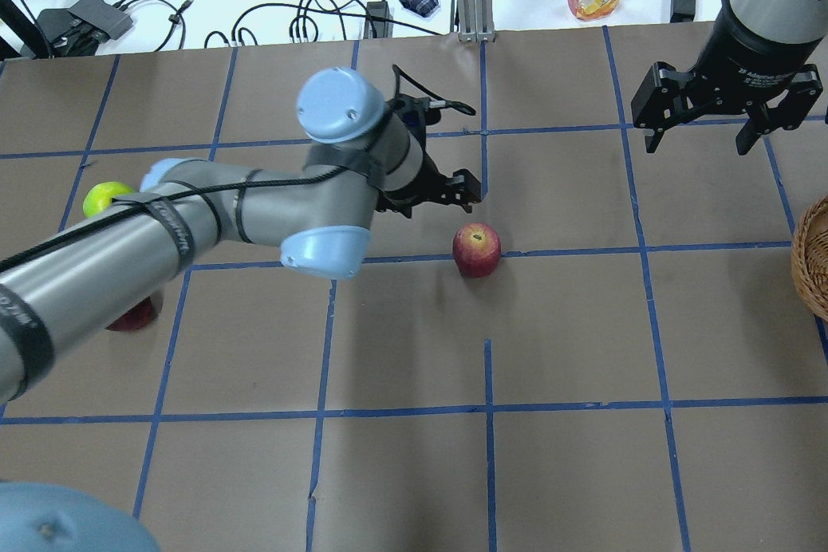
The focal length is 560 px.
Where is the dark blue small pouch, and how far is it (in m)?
(419, 2), 1.203 m
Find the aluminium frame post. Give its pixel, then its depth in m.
(471, 15), 1.008 m
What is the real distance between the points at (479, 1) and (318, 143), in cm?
59.4
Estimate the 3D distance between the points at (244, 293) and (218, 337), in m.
0.08
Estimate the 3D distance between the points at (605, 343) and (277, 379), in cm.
48.7
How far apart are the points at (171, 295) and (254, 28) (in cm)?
66.3
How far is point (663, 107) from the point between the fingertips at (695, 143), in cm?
6.5
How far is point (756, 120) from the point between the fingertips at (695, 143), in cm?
7.2
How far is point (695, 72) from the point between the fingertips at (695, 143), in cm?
11.4
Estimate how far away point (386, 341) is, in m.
0.83
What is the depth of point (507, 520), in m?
0.72
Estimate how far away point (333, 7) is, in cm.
122.3
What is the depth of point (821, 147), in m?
0.94
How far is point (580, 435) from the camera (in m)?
0.77
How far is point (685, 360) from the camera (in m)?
0.80
